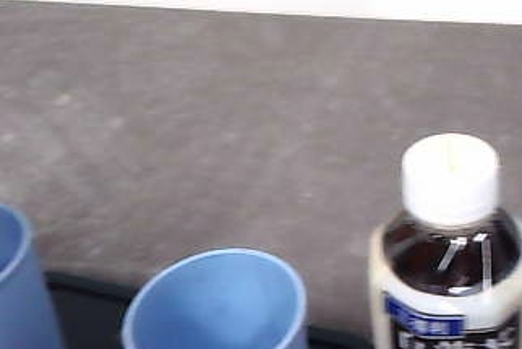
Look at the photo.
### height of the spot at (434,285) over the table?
13.6 cm

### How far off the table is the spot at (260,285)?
6.7 cm

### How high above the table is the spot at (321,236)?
0.0 cm

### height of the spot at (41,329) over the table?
3.1 cm

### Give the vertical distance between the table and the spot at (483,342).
11.7 cm

